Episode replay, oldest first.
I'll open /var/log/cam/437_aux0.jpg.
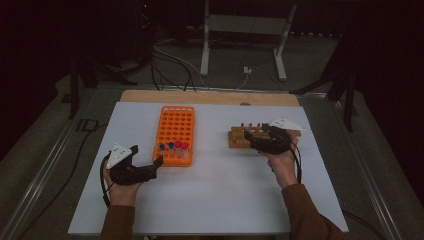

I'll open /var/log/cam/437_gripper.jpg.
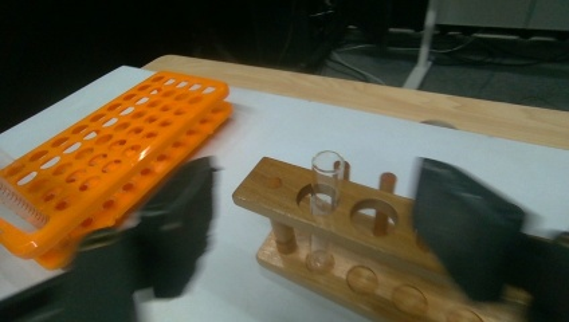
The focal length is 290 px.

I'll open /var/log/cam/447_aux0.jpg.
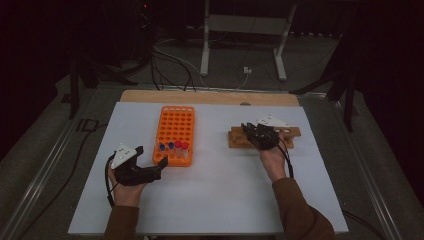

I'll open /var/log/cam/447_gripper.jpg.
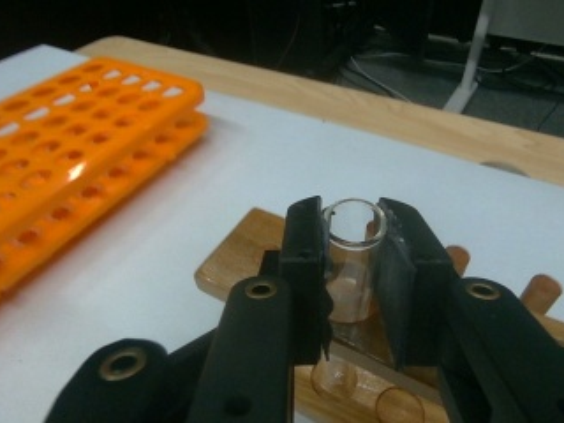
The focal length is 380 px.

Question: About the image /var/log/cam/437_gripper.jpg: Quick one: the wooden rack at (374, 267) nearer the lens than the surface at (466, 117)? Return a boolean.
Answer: True

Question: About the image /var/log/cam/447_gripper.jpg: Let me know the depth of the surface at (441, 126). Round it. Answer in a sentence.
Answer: The camera is separated from the surface at (441, 126) by 35 centimeters.

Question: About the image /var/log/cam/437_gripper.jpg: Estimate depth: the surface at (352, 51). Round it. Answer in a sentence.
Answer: The camera is separated from the surface at (352, 51) by 186 centimeters.

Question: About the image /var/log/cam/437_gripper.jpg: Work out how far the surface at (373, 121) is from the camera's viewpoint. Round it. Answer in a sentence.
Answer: Seen from the camera, the surface at (373, 121) lies at a depth of 33 centimeters.

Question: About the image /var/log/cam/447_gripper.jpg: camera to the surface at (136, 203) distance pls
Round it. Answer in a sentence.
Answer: The range from the camera to the surface at (136, 203) is 28 centimeters.

